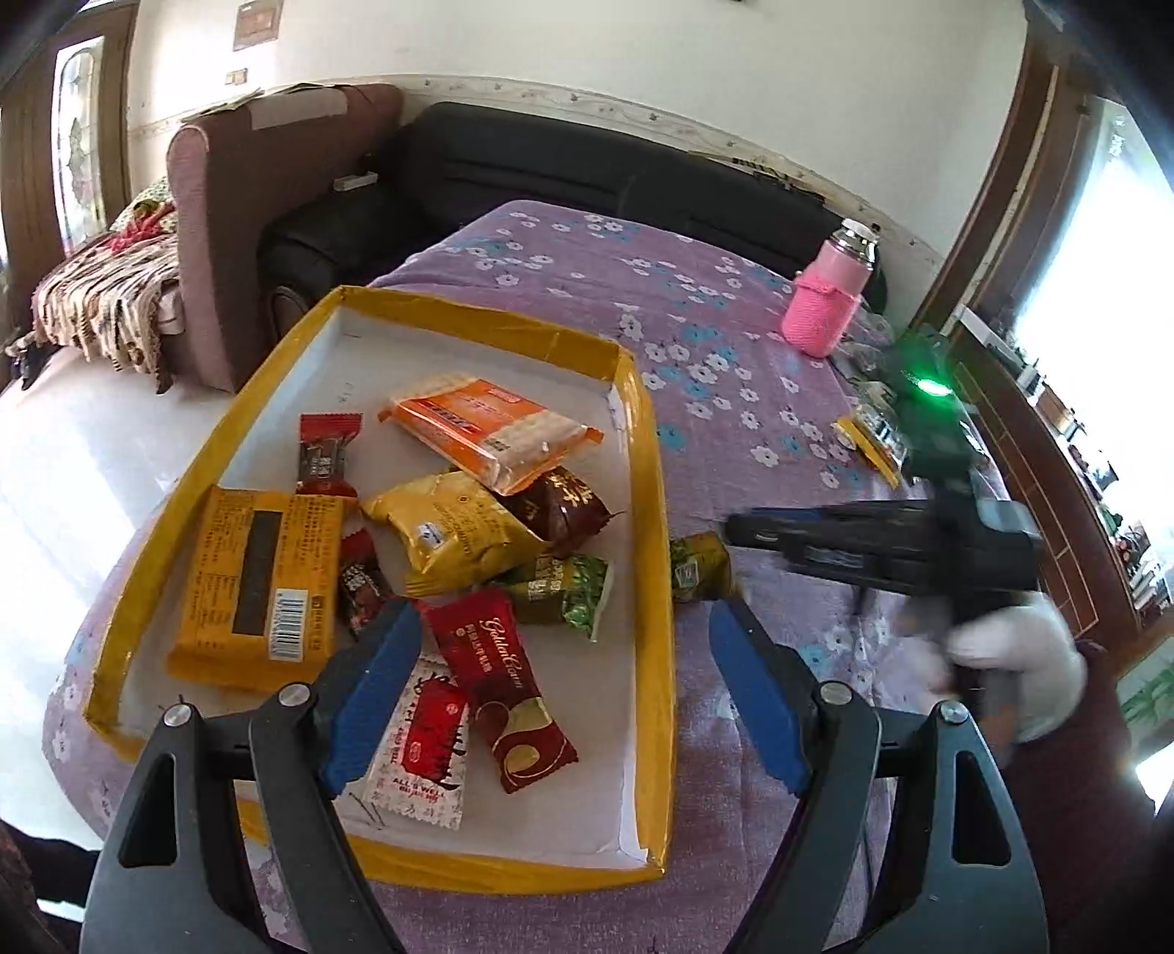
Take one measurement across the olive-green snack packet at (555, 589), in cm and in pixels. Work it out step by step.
Physical size ≈ 4.8 cm
Edges: (501, 575), (605, 602)
Apparent size = √((605 - 501)² + (602 - 575)²) = 107 px
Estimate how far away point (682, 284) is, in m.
0.536
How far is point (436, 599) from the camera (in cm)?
18.5
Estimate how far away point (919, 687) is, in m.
0.224
